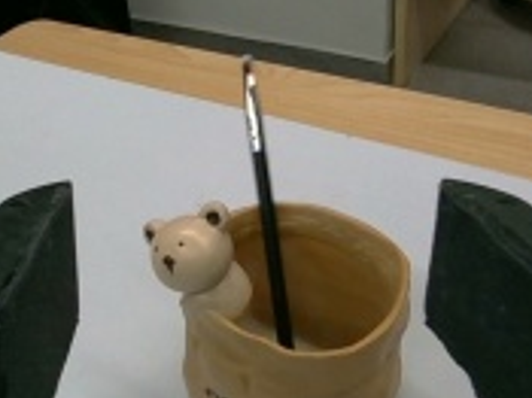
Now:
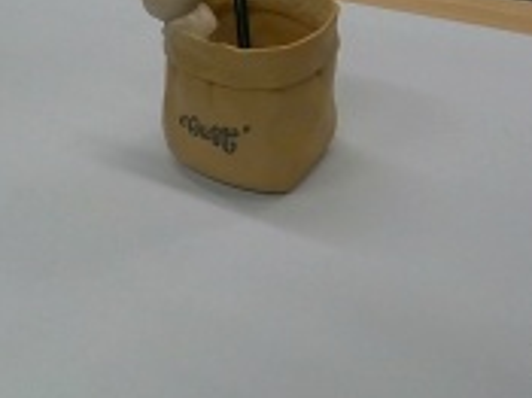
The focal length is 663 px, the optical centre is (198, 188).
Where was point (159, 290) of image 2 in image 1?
out of view
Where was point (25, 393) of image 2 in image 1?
out of view
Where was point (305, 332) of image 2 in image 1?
out of view
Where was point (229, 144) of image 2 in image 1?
out of view
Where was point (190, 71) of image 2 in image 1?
[217, 354]
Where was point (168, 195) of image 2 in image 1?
out of view
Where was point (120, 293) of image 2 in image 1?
out of view
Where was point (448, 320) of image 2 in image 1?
out of view
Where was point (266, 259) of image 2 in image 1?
out of view
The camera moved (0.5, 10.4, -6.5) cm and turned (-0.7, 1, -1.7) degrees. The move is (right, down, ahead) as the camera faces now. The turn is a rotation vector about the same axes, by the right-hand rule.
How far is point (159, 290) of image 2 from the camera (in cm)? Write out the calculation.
In image 1: out of view, so can't triangulate
Depth ≈ 27.2 cm
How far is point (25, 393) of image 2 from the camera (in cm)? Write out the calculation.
In image 1: out of view, so can't triangulate
Depth ≈ 23.9 cm
